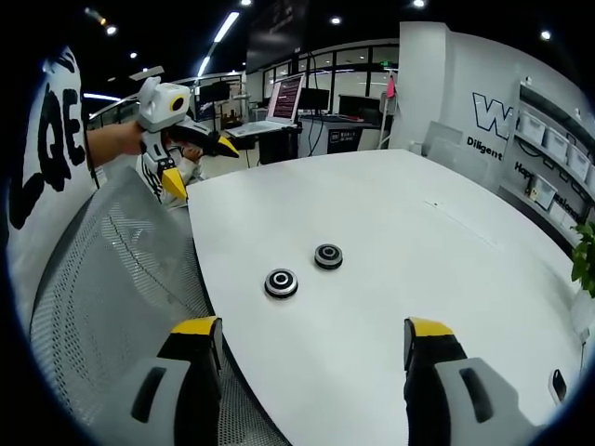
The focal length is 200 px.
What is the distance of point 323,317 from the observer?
226 mm

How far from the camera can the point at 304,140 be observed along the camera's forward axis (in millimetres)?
2156

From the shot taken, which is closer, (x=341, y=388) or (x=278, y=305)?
(x=341, y=388)

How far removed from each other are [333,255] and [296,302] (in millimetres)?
89

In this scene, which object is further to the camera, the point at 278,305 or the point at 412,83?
the point at 412,83

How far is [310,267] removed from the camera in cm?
29.4

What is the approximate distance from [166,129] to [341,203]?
39.2 centimetres

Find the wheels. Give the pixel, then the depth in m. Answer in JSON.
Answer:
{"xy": [281, 283], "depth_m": 0.243}

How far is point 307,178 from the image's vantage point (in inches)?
22.19

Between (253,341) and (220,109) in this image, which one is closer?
(253,341)

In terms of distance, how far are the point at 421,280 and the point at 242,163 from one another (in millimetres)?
3078

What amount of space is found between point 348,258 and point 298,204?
0.612 feet

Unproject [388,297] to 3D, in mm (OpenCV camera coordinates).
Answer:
(114, 97, 247)

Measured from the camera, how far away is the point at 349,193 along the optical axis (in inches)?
19.52

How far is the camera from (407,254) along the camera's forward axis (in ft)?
1.044

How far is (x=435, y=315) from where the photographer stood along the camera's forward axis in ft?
0.707

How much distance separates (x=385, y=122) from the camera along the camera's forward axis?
221.2 cm

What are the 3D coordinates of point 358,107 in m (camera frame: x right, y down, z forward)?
(0.865, -2.009, 2.751)
